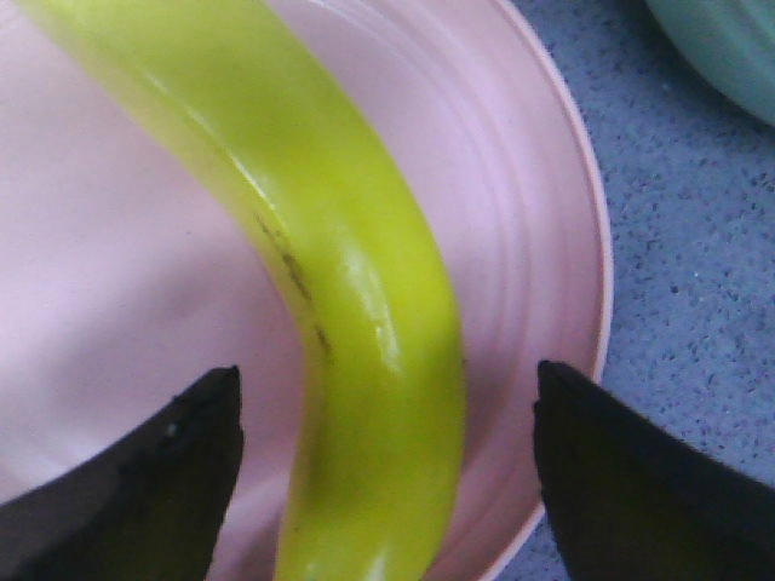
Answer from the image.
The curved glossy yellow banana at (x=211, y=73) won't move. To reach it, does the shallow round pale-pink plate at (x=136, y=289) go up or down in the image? up
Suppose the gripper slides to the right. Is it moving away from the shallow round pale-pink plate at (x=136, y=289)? yes
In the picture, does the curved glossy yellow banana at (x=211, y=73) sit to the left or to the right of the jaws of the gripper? left
